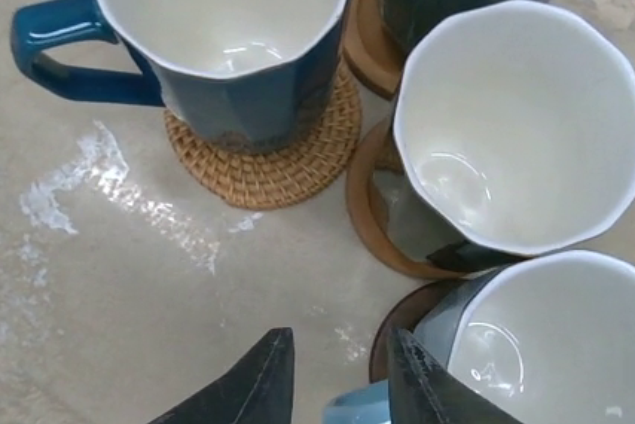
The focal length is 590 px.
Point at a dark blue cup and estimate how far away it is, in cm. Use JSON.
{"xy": [232, 37], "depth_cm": 18.7}
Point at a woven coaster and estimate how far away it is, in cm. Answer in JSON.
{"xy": [281, 179], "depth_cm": 29.2}
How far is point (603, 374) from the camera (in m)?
0.20
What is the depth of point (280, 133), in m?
0.24
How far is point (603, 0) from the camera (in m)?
0.32
